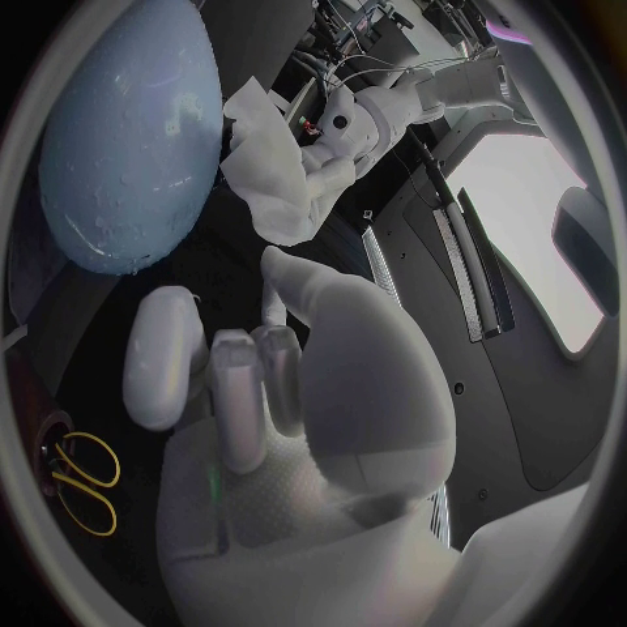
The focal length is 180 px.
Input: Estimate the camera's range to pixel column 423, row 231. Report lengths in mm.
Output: ~1773 millimeters
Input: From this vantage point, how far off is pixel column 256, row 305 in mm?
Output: ~784 millimeters
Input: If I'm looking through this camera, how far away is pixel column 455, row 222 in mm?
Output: ~408 millimeters
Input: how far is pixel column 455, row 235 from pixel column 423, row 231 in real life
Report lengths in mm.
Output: ~1754 millimeters
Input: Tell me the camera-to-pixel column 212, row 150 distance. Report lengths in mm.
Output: ~108 millimeters
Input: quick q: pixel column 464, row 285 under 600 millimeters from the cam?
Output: yes
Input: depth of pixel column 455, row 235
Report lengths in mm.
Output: ~415 millimeters
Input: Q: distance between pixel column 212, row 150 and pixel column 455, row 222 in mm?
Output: ~627 millimeters
